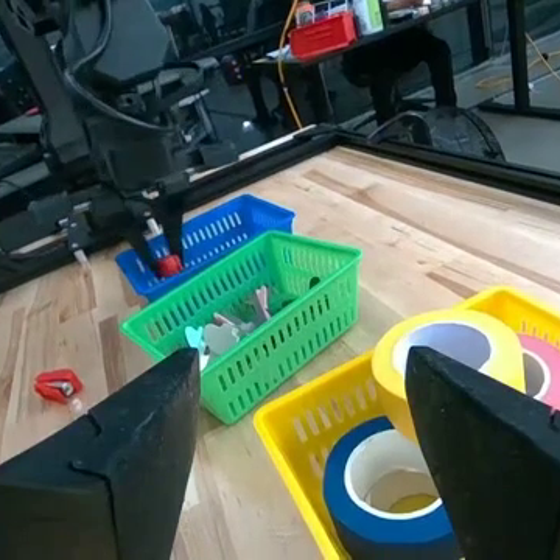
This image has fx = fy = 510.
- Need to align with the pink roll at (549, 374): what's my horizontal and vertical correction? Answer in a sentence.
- Translate 11.2 cm right and 5.7 cm down.
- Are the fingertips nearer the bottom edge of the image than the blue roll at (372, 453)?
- No.
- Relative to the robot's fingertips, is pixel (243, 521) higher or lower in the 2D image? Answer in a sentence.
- In the 2D image, pixel (243, 521) appears lower than the robot's fingertips.
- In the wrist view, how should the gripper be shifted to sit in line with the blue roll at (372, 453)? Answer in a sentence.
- Move 3.6 cm right and 8.8 cm down.
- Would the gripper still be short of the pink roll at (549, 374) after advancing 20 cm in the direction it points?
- no
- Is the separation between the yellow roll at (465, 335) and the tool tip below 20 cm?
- yes
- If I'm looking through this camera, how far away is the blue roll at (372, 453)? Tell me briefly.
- Somewhere near 21.5 cm.
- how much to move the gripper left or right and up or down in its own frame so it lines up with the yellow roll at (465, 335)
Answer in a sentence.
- You'd move 7.9 cm right and 4.5 cm down.
